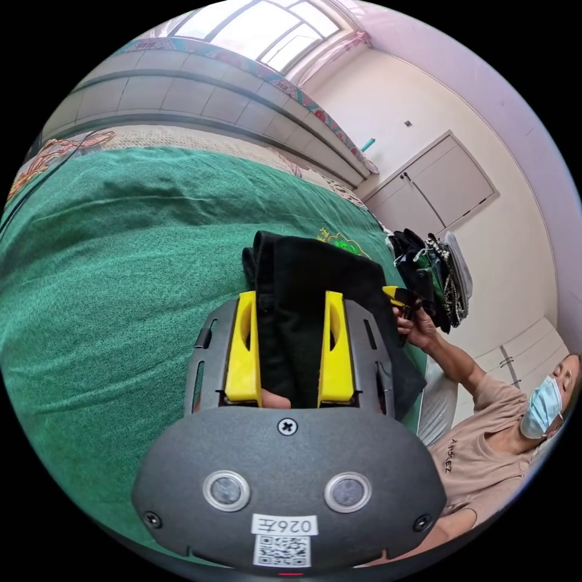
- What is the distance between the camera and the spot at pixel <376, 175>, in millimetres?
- 1939 mm
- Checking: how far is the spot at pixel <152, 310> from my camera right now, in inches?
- 5.0 in
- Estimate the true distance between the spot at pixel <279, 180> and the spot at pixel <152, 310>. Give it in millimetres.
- 379 mm
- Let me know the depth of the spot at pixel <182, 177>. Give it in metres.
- 0.190 m
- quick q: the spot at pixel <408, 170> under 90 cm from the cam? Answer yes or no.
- no
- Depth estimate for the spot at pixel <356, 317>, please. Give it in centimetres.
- 9.7 cm
